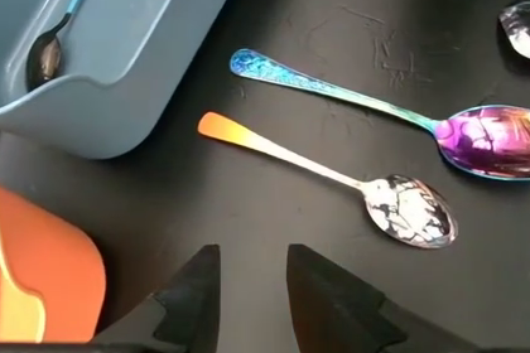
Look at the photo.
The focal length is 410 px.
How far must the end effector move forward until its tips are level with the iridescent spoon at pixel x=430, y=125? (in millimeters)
141 millimeters.
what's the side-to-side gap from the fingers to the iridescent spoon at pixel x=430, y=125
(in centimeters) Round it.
12 centimeters right.
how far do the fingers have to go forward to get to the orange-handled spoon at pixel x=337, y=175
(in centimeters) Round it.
13 centimeters.
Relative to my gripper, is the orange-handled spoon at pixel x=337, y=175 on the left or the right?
Right.
